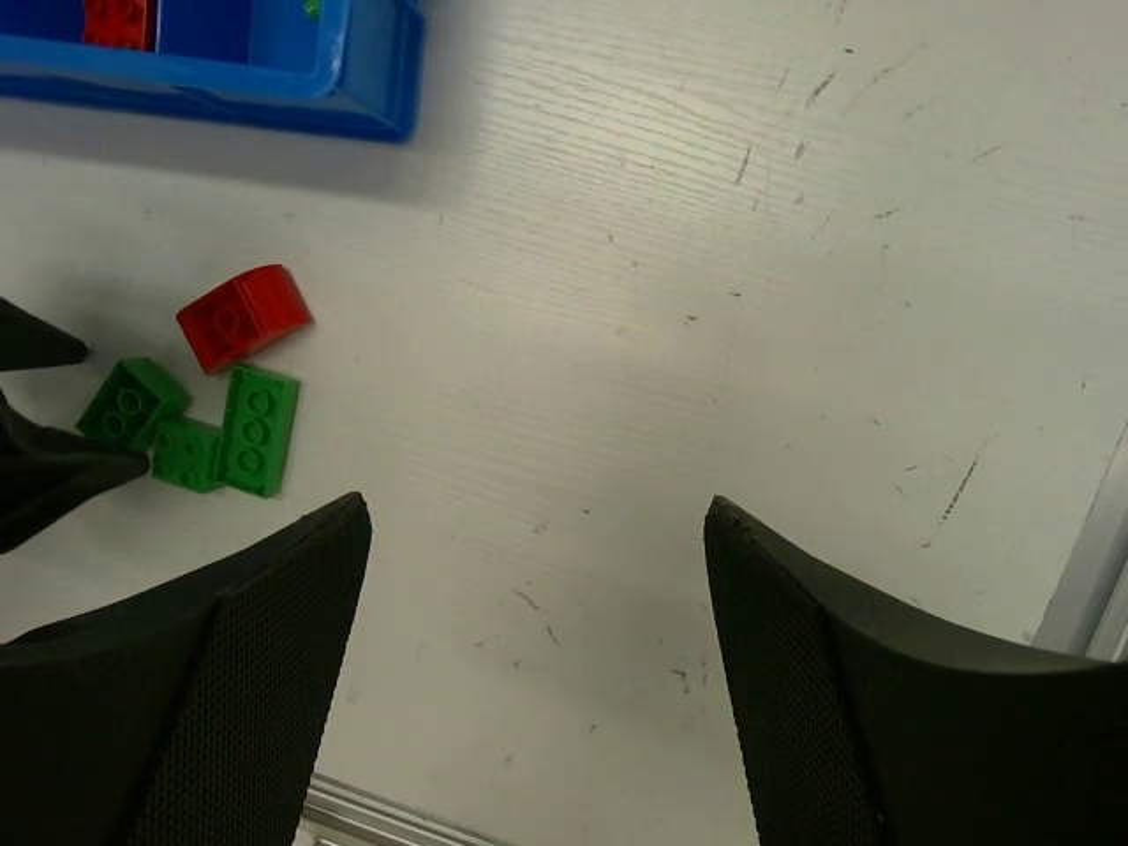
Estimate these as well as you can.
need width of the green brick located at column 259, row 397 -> roughly 3.6 centimetres
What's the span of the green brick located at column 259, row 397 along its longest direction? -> It's 6.4 centimetres long.
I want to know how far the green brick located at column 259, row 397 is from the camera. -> Depth: 35.3 centimetres.
